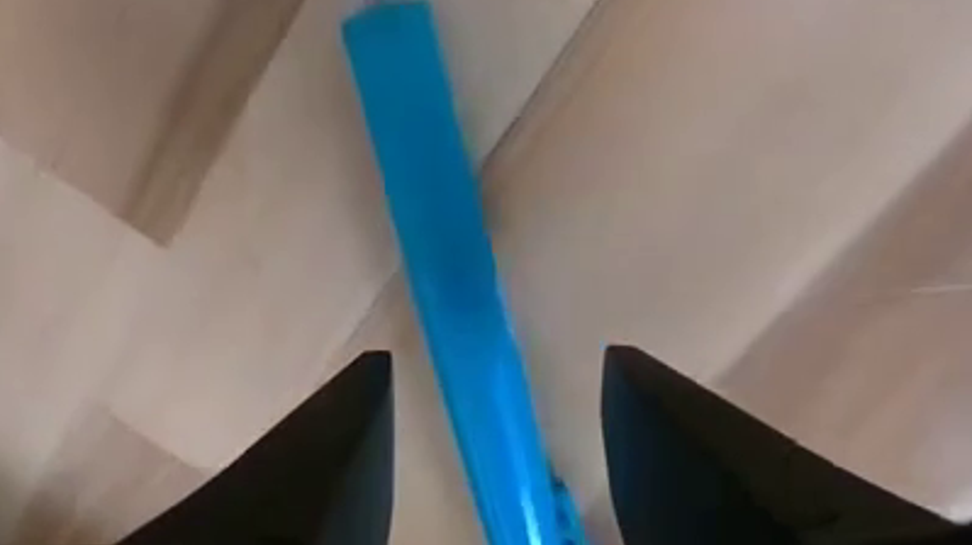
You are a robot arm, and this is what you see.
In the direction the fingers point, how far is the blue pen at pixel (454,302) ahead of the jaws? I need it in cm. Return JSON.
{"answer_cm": 1.3}
